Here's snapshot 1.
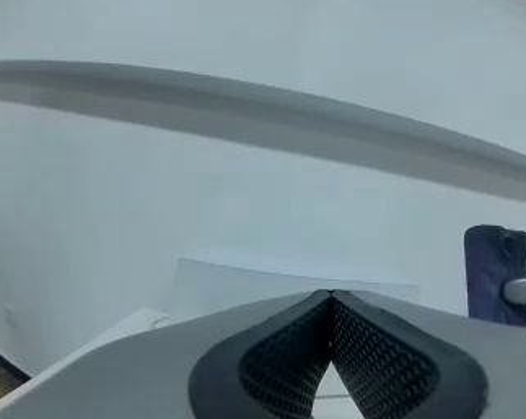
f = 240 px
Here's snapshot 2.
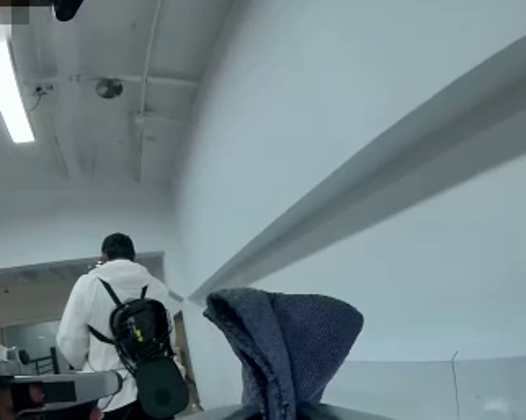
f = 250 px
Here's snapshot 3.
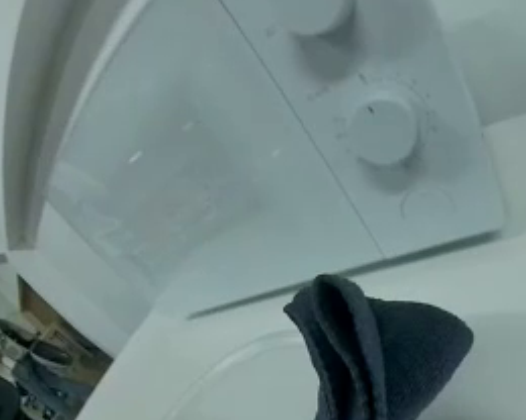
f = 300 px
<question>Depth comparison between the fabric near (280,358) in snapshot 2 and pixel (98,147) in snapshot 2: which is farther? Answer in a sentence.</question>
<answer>Between the fabric near (280,358) in snapshot 2 and pixel (98,147) in snapshot 2, the more distant from the lens is pixel (98,147) in snapshot 2.</answer>
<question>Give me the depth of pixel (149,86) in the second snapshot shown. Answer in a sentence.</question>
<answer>From the look of it, pixel (149,86) in the second snapshot shown is 82.9 inches from the camera.</answer>
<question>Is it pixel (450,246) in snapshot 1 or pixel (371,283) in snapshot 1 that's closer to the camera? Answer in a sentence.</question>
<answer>Of the two, pixel (450,246) in snapshot 1 and pixel (371,283) in snapshot 1, the one nearest the camera is pixel (371,283) in snapshot 1.</answer>
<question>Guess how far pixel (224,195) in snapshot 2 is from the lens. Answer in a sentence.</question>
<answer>From the look of it, pixel (224,195) in snapshot 2 is 62.9 inches from the camera.</answer>
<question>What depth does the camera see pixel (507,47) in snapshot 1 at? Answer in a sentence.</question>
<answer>Seen from the camera, pixel (507,47) in snapshot 1 lies at a depth of 23.9 inches.</answer>
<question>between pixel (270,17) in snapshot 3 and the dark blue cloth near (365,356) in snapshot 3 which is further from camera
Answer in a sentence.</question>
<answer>Seen from the camera, of pixel (270,17) in snapshot 3 and the dark blue cloth near (365,356) in snapshot 3 the further one is pixel (270,17) in snapshot 3.</answer>
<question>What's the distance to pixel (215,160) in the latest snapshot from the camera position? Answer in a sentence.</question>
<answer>The estimated depth of pixel (215,160) in the latest snapshot from the camera is 9.6 inches.</answer>
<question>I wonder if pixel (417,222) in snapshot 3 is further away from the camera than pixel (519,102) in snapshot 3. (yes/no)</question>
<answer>No.</answer>
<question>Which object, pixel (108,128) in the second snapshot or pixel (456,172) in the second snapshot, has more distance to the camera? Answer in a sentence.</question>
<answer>Given pixel (108,128) in the second snapshot and pixel (456,172) in the second snapshot, the farther one from the lens is pixel (108,128) in the second snapshot.</answer>
